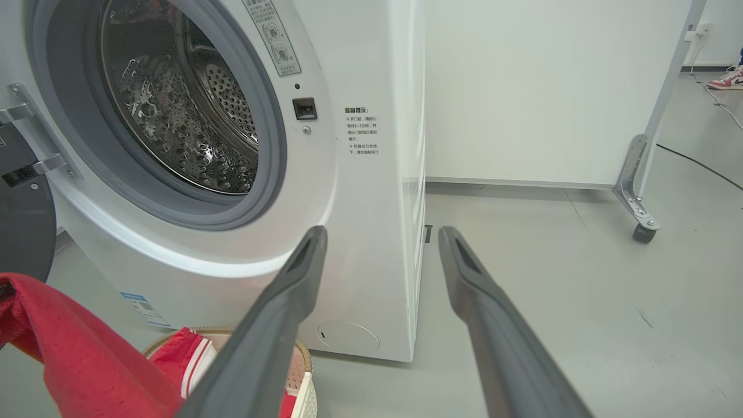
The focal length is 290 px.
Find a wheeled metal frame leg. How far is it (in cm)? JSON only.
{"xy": [648, 225], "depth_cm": 67.8}
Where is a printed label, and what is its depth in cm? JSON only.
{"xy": [137, 301], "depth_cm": 54.8}
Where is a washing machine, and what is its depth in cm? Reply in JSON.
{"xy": [215, 116], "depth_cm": 65.9}
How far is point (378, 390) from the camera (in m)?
0.477
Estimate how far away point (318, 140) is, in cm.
29.1
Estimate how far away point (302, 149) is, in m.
0.301
